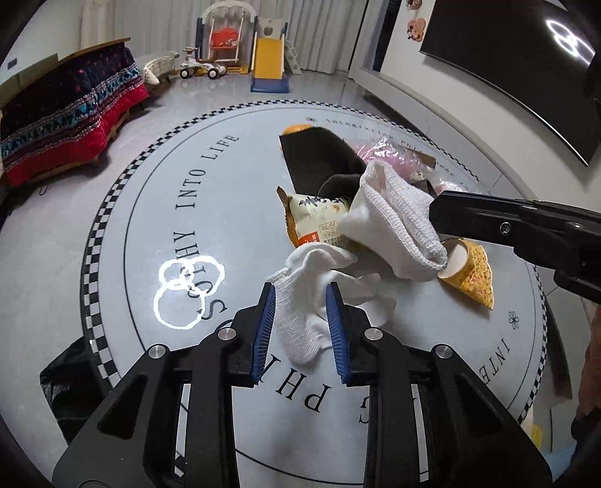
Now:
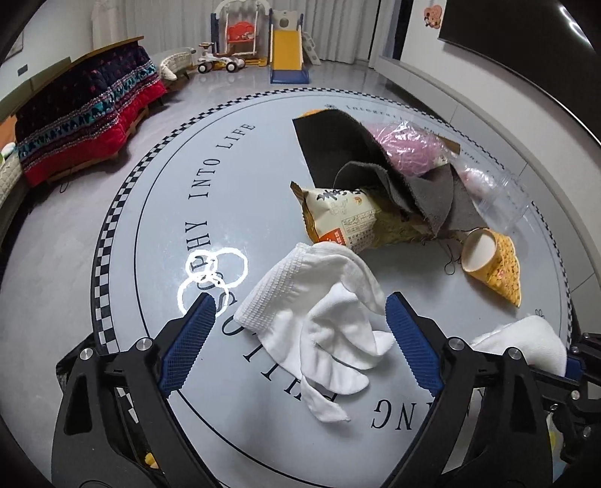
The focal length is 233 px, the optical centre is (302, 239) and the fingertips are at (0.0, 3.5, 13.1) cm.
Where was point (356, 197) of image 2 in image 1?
[334, 205]
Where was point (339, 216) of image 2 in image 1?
[318, 221]
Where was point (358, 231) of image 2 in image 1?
[333, 235]
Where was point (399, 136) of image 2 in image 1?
[378, 153]
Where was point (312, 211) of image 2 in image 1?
[294, 215]
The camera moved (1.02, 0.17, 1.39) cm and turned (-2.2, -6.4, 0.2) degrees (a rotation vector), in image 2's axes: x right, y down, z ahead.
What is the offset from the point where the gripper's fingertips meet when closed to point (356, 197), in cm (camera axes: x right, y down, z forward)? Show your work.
Same point in image 1: (334, 205)
Lens distortion: small
With the camera's turn undone = (334, 205) rotated by (2.2, 6.4, -0.2) degrees = (361, 195)
Parallax in x = 361 - 356 = 5 px, too small to triangulate
Estimated depth ~ 18.1 cm
Right of the camera = (x - centre x) * depth / focal length = (356 - 302) * 18.1 / 233 = 4.2 cm
Down from the camera = (y - centre y) * depth / focal length = (197 - 239) * 18.1 / 233 = -3.3 cm
Offset = (right, down, depth) - fingertips = (4.2, -3.3, 18.1) - (0.0, 3.5, 13.1) = (4.2, -6.8, 5.0) cm
Between the fingers? no
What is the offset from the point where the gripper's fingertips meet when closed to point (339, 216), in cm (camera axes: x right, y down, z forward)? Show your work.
Same point in image 1: (318, 221)
Lens distortion: too large to triangulate
Estimated depth ~ 17.8 cm
Right of the camera = (x - centre x) * depth / focal length = (339 - 302) * 17.8 / 233 = 2.8 cm
Down from the camera = (y - centre y) * depth / focal length = (216 - 239) * 17.8 / 233 = -1.8 cm
Offset = (right, down, depth) - fingertips = (2.8, -1.8, 17.8) - (0.0, 3.5, 13.1) = (2.8, -5.3, 4.7) cm
Between the fingers? no
